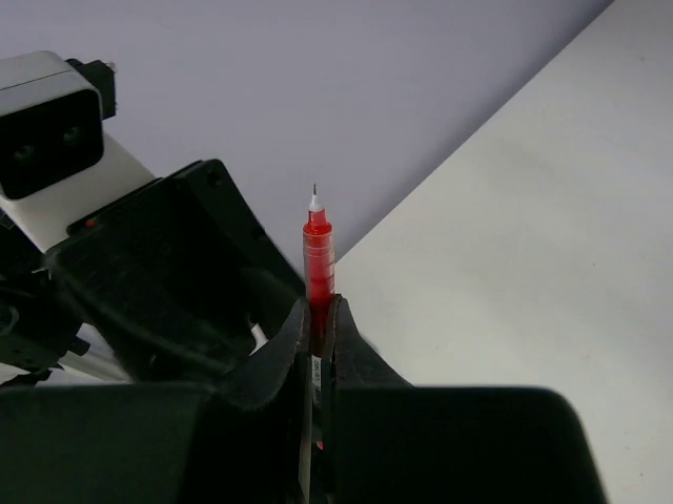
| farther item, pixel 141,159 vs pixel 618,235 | pixel 141,159 |
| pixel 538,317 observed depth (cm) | 39.8 |
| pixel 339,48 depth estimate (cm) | 54.1 |
